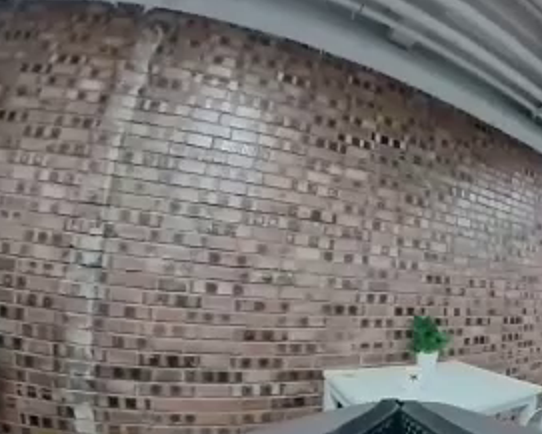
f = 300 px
> distance from camera to the point at (211, 357)?
1.21 metres
> Tell me the distance from the viewpoint to the point at (515, 181).
1.67 metres
> What's the camera's distance to the point at (533, 305)?
1.50 metres
